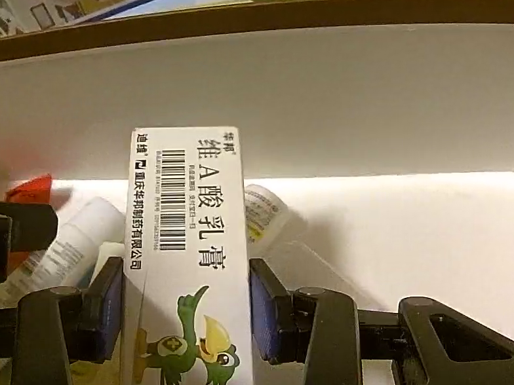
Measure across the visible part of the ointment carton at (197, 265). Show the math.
True size ≈ 3.4 cm
Edge pixels: (124, 267), (248, 265)
Size in the image = √((248 - 124)² + (267 - 265)²) = 124 px
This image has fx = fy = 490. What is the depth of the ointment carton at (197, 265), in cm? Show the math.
Distance = focal length · true size / size in the image = 490 · 3.4 / 124 = 13.4 cm
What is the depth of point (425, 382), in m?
0.062
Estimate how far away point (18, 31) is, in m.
0.389
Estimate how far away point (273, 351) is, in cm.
9.9
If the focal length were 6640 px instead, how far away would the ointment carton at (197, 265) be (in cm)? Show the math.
Distance = focal length · true size / size in the image = 6640 · 3.4 / 124 = 182.1 cm
